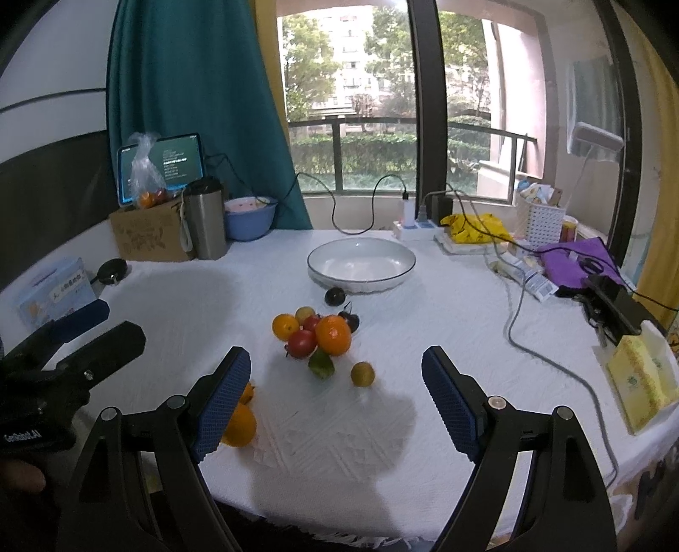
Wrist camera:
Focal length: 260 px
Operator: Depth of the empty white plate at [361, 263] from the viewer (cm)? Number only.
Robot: 46.7
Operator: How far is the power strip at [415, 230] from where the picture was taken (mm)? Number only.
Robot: 553
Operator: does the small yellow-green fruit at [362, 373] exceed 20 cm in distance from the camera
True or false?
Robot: true
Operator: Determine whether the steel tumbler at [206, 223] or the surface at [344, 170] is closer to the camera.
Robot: steel tumbler at [206, 223]
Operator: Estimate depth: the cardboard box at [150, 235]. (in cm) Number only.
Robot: 48.5
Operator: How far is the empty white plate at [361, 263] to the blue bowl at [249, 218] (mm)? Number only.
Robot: 271
